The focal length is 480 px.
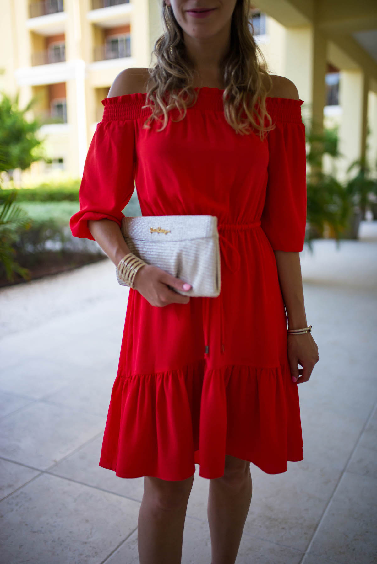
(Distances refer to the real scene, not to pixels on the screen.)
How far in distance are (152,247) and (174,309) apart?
14cm

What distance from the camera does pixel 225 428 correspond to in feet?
3.45

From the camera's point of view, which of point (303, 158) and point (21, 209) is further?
point (21, 209)

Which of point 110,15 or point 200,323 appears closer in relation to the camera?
point 200,323

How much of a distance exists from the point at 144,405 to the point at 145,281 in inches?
11.2

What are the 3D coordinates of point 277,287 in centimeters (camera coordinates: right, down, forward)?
(22, 1, 115)

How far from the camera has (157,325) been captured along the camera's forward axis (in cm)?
105

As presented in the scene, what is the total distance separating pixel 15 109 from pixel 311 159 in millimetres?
7526

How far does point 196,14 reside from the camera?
38.6 inches

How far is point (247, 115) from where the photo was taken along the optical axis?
3.40ft

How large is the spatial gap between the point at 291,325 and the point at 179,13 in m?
0.74

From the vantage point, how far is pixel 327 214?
554 cm

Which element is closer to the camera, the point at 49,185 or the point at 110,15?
the point at 49,185

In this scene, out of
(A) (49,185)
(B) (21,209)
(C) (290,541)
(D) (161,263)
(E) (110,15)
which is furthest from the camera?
(E) (110,15)

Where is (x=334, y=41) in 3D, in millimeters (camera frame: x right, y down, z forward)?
(2481, -4097, 8102)

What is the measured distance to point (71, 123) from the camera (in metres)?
17.5

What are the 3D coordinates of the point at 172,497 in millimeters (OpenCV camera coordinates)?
(-37, 494, 1091)

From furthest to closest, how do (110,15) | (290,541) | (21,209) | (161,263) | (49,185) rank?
(110,15)
(49,185)
(21,209)
(290,541)
(161,263)

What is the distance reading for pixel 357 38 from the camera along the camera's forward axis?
8984 millimetres

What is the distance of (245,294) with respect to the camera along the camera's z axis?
1.08m

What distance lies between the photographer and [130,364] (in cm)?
110

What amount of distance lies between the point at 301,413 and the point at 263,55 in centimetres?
187

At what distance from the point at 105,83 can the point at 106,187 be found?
1702cm
